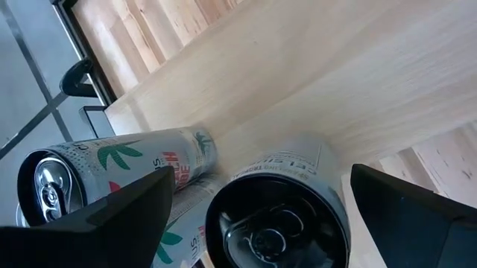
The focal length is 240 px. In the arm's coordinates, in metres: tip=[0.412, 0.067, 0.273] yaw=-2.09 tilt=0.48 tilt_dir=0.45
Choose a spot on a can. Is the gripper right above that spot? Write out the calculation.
Can: at (280, 228)
Where the gripper would land: (262, 178)
Offset right in the picture ≈ 0.015 m
Offset up in the picture ≈ -0.011 m
Picture right, in the arm's axes = (cos(yaw), sin(yaw)) = (cos(-2.09), sin(-2.09)) = (-0.496, -0.868)
Picture up, in the arm's axes = (-sin(yaw), cos(yaw)) = (0.868, -0.496)
Move = offset right × picture right + offset up × picture up = 0.015 × (-0.496, -0.868) + (-0.011) × (0.868, -0.496) = (-0.017, -0.008) m
New position = tip + move = (0.412, 0.067) + (-0.017, -0.008) = (0.395, 0.059) m
Length of the move = √((-0.017)² + (-0.008)²) = 0.019 m
Lined up (within 0.02 m)? 0.019 < 0.02, so yes
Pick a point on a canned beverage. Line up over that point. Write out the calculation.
Canned beverage: at (71, 172)
Where the gripper would land: (262, 178)
Offset right in the picture ≈ -0.093 m
Offset up in the picture ≈ 0.000 m
Picture right, in the arm's axes = (cos(yaw), sin(yaw)) = (cos(-2.09), sin(-2.09)) = (-0.496, -0.868)
Picture up, in the arm's axes = (-sin(yaw), cos(yaw)) = (0.868, -0.496)
Move = offset right × picture right + offset up × picture up = -0.093 × (-0.496, -0.868) + 0.000 × (0.868, -0.496) = (0.046, 0.081) m
New position = tip + move = (0.412, 0.067) + (0.046, 0.081) = (0.458, 0.148) m
Length of the move = √(0.046² + 0.081²) = 0.093 m
Lined up before moving (within 0.02 m)? 0.093 ≥ 0.02, so no
